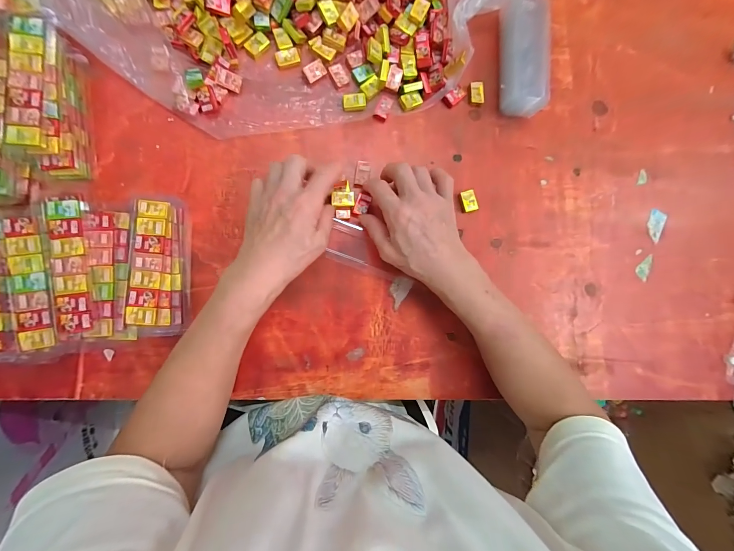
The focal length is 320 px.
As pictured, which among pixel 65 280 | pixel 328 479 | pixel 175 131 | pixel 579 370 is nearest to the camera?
pixel 328 479

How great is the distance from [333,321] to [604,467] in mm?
272

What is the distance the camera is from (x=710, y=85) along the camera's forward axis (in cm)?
45.5

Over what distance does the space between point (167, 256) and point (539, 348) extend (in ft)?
1.25

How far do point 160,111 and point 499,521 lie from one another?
19.22 inches

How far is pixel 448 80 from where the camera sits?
1.244 feet

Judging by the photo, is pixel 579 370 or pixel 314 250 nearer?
pixel 314 250

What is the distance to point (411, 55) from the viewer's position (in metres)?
0.37

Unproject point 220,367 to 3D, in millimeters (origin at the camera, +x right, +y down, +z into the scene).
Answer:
(-128, 80, 275)

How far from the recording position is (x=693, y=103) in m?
0.45

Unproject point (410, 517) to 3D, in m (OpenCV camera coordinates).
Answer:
(0.031, 0.171, 0.223)

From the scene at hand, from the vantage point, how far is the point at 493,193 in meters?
0.39

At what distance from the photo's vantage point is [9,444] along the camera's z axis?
406 millimetres

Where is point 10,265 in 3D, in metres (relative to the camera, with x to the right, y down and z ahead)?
(-0.322, -0.009, 0.285)

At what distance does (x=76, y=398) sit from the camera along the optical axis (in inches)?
12.51

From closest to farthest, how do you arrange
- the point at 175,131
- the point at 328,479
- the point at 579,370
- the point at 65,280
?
the point at 328,479, the point at 65,280, the point at 175,131, the point at 579,370

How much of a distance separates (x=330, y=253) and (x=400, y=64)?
0.792 ft

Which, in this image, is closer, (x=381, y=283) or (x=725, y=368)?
(x=381, y=283)

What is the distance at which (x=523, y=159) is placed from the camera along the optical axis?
0.41m

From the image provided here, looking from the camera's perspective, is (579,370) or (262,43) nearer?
(262,43)

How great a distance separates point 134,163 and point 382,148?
27.3 cm

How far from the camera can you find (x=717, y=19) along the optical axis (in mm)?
463

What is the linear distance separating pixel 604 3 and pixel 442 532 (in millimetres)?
654
